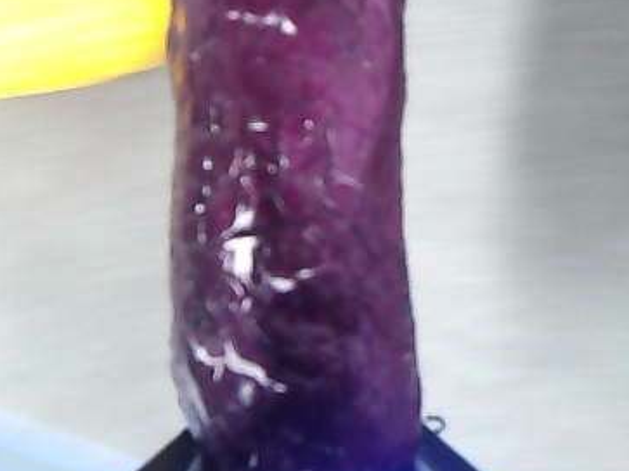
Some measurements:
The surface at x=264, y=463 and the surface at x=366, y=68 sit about 5.5 cm from each other.
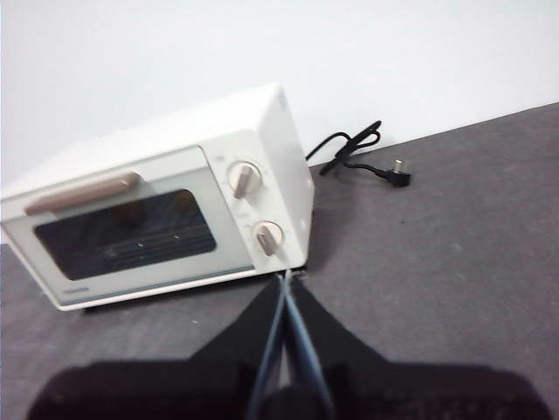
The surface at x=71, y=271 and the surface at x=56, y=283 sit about 3.3 cm from each other.
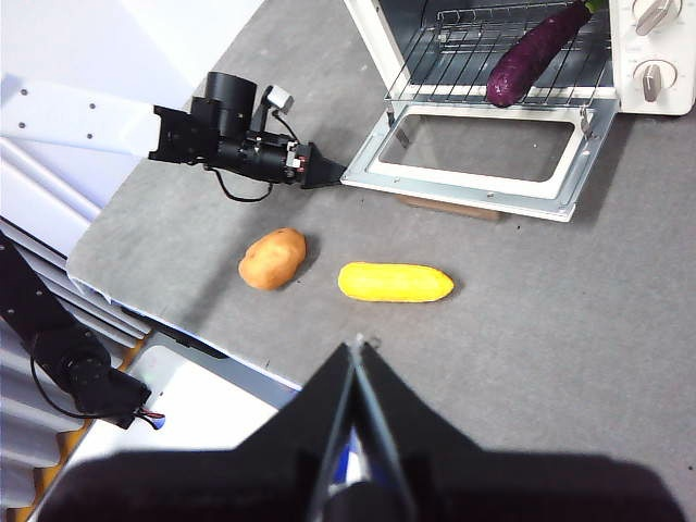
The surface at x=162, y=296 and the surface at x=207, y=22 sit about 94.8 cm from each other.
